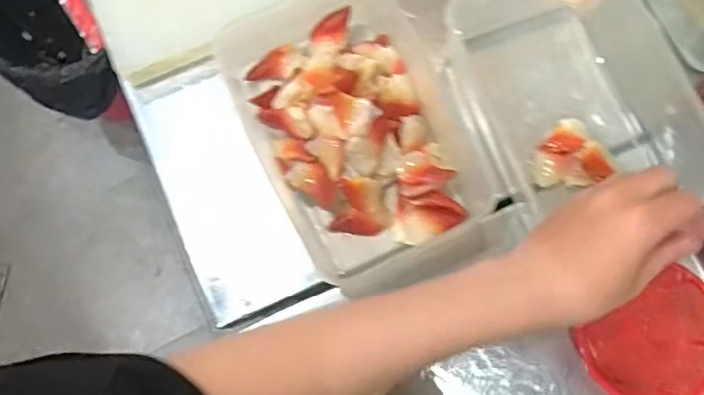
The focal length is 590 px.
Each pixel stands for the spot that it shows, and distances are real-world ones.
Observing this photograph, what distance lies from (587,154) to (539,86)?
89 millimetres

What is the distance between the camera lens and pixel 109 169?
1.48 meters

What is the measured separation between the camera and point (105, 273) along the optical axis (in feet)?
4.80

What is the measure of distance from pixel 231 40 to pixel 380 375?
0.33 m

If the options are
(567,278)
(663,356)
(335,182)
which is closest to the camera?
(567,278)

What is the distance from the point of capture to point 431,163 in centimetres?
53.3

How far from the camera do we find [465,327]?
0.36 m

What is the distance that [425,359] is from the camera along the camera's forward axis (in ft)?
1.16

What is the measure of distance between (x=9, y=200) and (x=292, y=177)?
1.25 m

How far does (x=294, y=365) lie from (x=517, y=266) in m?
0.15

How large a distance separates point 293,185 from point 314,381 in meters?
0.23

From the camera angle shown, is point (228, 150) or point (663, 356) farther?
point (663, 356)

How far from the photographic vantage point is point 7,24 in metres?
1.23

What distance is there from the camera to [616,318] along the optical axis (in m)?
0.80

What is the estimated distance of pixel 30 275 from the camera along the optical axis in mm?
1483

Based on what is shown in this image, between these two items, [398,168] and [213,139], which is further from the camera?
[213,139]

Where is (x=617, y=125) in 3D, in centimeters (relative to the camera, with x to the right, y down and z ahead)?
(25.4, -6.9, 55.7)

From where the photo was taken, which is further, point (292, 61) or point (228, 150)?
point (228, 150)

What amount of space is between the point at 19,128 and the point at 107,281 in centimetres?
43.6

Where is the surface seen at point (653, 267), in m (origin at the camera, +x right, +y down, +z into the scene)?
(0.191, 0.044, 0.370)

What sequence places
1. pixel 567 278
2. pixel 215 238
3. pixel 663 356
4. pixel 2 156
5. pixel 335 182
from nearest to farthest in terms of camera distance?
pixel 567 278 → pixel 335 182 → pixel 215 238 → pixel 663 356 → pixel 2 156

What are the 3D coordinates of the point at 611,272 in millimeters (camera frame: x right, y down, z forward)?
(154, 44, 346)

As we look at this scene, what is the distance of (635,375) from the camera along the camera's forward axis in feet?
2.60
